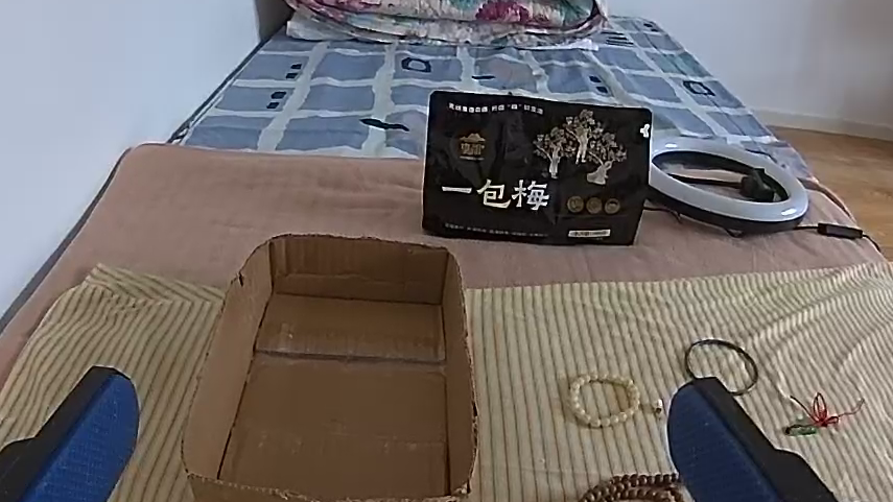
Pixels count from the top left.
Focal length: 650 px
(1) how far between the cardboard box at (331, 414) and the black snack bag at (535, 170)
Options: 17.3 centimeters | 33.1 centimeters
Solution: 33.1 centimeters
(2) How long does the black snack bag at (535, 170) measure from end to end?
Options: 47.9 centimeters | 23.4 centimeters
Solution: 23.4 centimeters
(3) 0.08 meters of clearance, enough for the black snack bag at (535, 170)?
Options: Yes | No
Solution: No
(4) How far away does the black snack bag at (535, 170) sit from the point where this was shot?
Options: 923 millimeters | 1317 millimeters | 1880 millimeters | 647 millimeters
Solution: 647 millimeters
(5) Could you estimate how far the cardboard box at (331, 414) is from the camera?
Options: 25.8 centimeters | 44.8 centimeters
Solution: 44.8 centimeters
